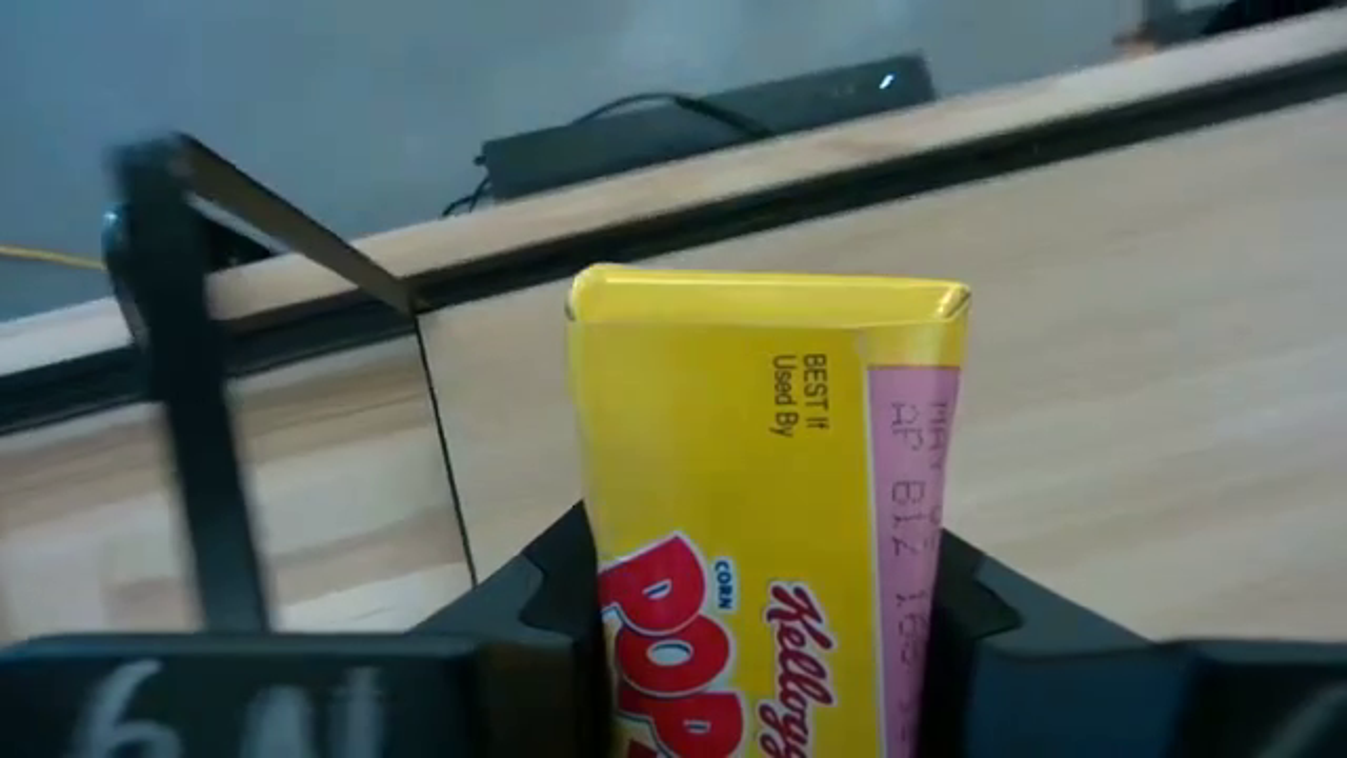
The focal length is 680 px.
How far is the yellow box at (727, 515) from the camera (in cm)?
6.6
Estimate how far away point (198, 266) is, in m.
0.104
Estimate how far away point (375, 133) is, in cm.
118.1
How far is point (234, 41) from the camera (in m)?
1.190
